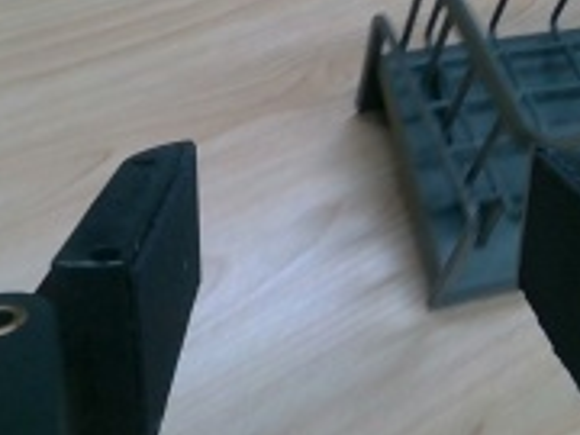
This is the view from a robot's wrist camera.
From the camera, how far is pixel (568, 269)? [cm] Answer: It's roughly 8.8 centimeters from the lens.
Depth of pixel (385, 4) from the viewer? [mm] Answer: I'd say 332 millimeters.
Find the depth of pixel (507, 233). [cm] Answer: Around 25.8 centimeters.
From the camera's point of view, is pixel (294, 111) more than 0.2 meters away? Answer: yes
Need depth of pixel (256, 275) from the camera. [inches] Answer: Looks like 10.1 inches.
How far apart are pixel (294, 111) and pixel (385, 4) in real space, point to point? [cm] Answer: The distance is about 8.2 centimeters.
